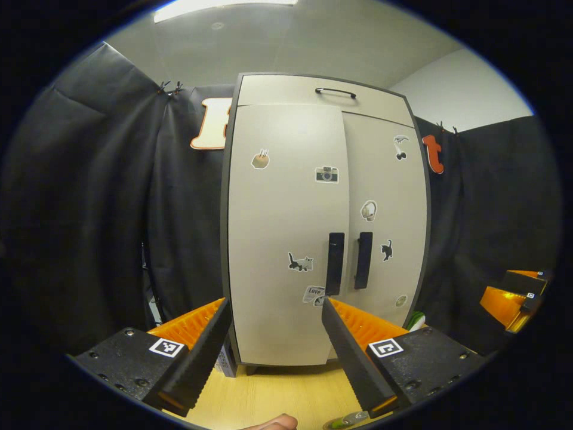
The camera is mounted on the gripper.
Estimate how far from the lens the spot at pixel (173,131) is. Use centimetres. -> 66.5cm
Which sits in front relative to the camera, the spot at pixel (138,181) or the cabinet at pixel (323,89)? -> the cabinet at pixel (323,89)
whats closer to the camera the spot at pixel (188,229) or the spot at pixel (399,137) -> the spot at pixel (399,137)
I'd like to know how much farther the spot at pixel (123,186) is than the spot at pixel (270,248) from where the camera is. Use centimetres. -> 11.3cm
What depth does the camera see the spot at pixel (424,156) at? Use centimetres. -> 39.9cm
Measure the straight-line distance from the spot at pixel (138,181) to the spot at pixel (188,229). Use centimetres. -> 30.5cm
